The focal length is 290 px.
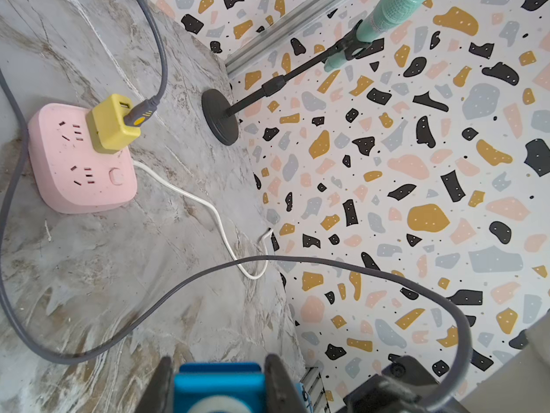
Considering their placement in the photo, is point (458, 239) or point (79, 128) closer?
point (79, 128)

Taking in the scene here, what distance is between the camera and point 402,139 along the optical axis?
2.117ft

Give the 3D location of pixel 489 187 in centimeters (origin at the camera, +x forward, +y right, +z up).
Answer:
(60.2, 36.3, 3.1)

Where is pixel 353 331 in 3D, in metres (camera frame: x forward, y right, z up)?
(0.666, 0.156, -0.246)

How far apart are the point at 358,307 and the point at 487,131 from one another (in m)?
0.381

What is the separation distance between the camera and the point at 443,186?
62.3 cm

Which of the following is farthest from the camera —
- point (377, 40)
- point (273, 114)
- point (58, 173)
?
point (273, 114)

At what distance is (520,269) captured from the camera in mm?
586

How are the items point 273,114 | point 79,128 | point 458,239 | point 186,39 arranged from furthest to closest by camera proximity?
1. point 273,114
2. point 458,239
3. point 186,39
4. point 79,128

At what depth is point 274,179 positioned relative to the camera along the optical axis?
2.399 ft

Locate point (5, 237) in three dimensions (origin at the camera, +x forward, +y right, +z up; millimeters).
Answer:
(196, -214, -23)

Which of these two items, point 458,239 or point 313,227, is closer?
point 458,239

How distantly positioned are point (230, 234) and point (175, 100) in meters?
0.237

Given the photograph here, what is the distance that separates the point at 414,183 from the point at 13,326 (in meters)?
0.654

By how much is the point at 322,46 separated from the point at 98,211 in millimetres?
614

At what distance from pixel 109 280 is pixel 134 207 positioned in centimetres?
8.9

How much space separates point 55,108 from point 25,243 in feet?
0.384

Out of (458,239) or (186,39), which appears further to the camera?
(458,239)

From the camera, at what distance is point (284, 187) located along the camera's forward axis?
28.50 inches

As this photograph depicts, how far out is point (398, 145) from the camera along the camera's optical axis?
0.647 metres

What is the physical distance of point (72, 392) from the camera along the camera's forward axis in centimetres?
21.3

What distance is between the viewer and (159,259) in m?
0.344

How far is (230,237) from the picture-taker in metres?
0.510
